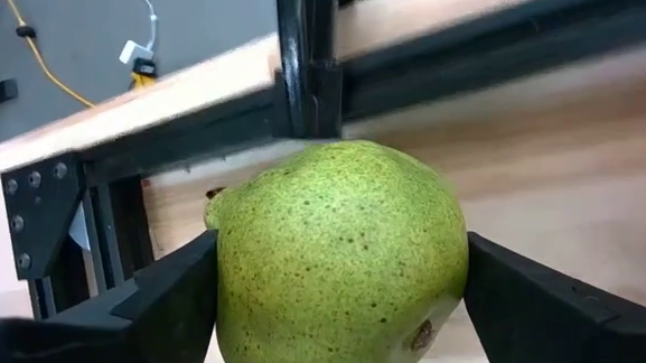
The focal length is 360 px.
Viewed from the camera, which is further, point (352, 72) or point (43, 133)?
point (43, 133)

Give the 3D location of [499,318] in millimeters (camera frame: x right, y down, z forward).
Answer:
(40, 31, 83)

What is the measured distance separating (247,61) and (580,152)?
13.7cm

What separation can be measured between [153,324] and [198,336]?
0.022m

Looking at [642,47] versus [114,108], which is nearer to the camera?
[642,47]

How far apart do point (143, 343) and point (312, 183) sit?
0.156 ft

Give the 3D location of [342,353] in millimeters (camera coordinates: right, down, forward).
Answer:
(4, 38, 78)

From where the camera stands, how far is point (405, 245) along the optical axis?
0.081 m

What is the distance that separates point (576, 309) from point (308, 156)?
6.5 cm

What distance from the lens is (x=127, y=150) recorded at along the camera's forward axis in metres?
0.184

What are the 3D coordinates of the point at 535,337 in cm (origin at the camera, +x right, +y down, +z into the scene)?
(4.2, 3.1, 7.2)

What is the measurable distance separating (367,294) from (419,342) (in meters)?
0.026

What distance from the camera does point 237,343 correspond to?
8.5cm

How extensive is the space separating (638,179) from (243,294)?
12.9 cm

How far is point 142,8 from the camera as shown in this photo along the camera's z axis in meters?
1.301

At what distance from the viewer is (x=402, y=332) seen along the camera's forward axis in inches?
3.21

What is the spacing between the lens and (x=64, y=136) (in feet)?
0.686

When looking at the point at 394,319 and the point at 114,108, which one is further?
the point at 114,108

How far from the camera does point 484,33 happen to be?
0.118 meters

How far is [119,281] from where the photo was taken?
0.188 m

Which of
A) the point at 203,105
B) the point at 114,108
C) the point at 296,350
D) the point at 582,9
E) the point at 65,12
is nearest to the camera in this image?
the point at 296,350

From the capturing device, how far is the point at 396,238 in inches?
3.20

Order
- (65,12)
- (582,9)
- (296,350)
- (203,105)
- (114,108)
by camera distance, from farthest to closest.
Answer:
1. (65,12)
2. (114,108)
3. (203,105)
4. (582,9)
5. (296,350)
